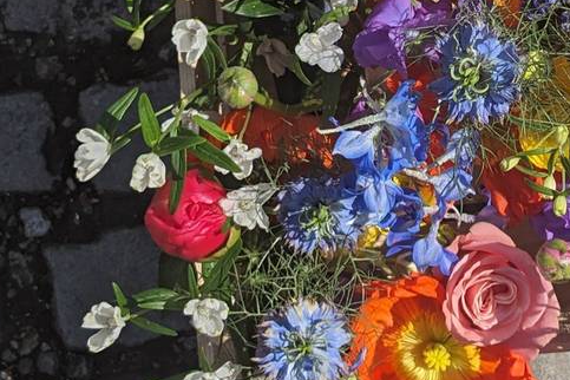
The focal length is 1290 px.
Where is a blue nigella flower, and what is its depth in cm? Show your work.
Location: (477, 74)
Edges: (477, 24), (477, 122)
Apparent size = 122 - 24 = 98 px
Real size ≈ 3.6 cm
Distance = focal length · real size / apparent size = 1290 · 3.6 / 98 = 47.4 cm
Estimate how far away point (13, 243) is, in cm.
75.0
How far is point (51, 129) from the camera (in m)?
0.755
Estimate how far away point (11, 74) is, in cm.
75.6
